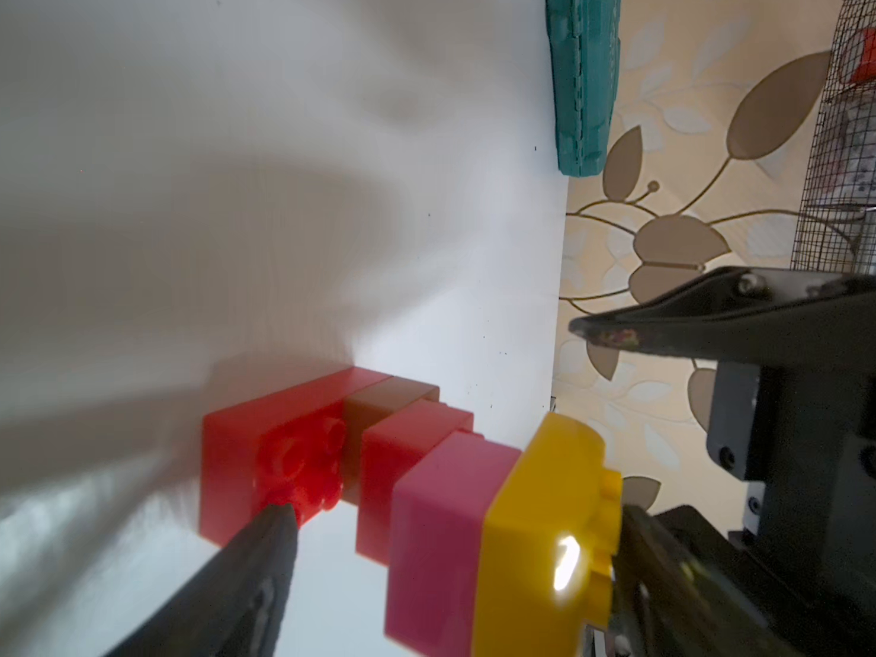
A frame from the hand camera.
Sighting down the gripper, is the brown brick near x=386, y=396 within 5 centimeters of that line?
Yes.

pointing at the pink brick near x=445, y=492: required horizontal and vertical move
Left: 0.2 centimeters, up: 1.8 centimeters.

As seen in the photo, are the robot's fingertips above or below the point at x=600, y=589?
Above.

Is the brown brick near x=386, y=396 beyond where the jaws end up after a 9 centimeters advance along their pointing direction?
No.

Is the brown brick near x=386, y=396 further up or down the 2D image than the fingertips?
Up.

